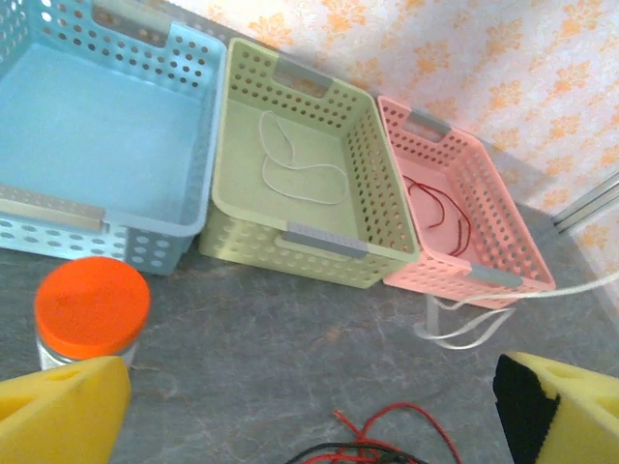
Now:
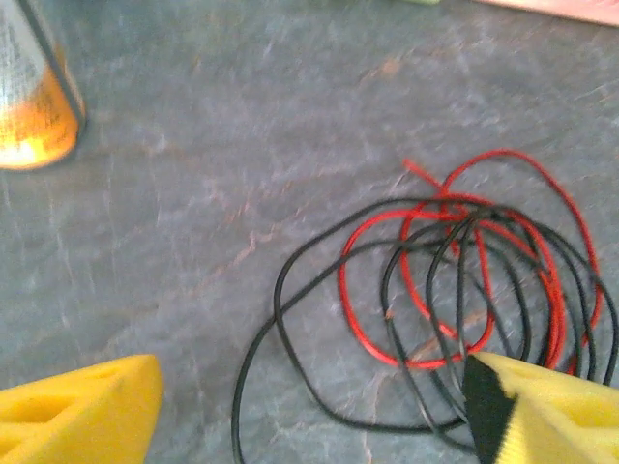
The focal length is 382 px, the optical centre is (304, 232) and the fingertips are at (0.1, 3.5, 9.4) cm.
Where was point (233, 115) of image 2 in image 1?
[224, 369]
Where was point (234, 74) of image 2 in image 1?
[229, 338]
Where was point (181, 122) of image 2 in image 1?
[189, 374]
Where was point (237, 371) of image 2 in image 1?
out of view
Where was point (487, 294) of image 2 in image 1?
out of view
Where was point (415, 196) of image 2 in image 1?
[341, 440]
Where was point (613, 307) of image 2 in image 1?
out of view
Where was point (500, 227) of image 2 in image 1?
out of view
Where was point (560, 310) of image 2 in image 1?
out of view
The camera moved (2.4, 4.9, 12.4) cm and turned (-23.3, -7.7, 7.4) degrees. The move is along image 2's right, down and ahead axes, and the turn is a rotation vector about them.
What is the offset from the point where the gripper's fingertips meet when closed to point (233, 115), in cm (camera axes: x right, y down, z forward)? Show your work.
In image 1: (224, 369)
Lens distortion: small
Without the rotation = (224, 369) rotated by (23.3, 7.7, -7.4) degrees = (287, 213)
Disparity in y = 213 - 115 = 98 px
Pixels from centre = 213 - 232 = -19 px
Depth = (focal length * move down - pixels from centre * move ahead) / disparity = (382 * 4.9 - (-19) * 12.4) / 98 = (1871.8 - (-235.6)) / 98 = 2107.4 / 98 = 21.5 cm
Right of the camera = (x - centre x) * depth / focal length = (233 - 304) * 21.5 / 382 = -4.0 cm
Down from the camera = (y - centre y) * depth / focal length = (115 - 232) * 21.5 / 382 = -6.6 cm
From the fingertips = (right, down, depth) - fingertips = (-4.0, -6.6, 21.5) - (0.1, 3.5, 9.4) = (-4.1, -10.1, 12.1) cm
Between the fingers? no
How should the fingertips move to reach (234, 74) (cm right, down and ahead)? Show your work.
In image 1: (229, 338)
Lens distortion: small
Without the rotation = (229, 338) rotated by (23.3, 7.7, -7.4) degrees = (287, 185)
Disparity in y = 185 - 74 = 111 px
Pixels from centre = 185 - 232 = -47 px
Depth = (focal length * move down - pixels from centre * move ahead) / disparity = (382 * 4.9 - (-47) * 12.4) / 111 = (1871.8 - (-582.8)) / 111 = 2454.6 / 111 = 22.1 cm
Right of the camera = (x - centre x) * depth / focal length = (234 - 304) * 22.1 / 382 = -4.0 cm
Down from the camera = (y - centre y) * depth / focal length = (74 - 232) * 22.1 / 382 = -9.1 cm
From the fingertips = (right, down, depth) - fingertips = (-4.0, -9.1, 22.1) - (0.1, 3.5, 9.4) = (-4.1, -12.6, 12.7) cm
Between the fingers? no
